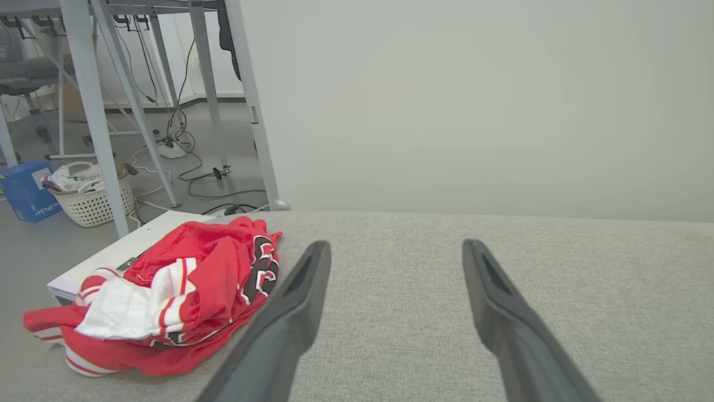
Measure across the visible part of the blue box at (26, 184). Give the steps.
Physical size ≈ 21.4 cm
Endpoints: (19, 164), (40, 220)
Size in pixels = √((40 − 19)² + (220 − 164)²) = 60 px
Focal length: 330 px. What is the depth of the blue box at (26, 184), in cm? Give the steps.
Depth = focal length × physical size / size in pixels = 330 × 21.4 / 60 = 117.7 cm
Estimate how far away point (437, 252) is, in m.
0.376
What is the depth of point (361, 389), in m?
0.241
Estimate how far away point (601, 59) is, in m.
0.521
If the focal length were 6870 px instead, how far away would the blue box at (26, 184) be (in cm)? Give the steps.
Depth = focal length × physical size / size in pixels = 6870 × 21.4 / 60 = 2450.3 cm
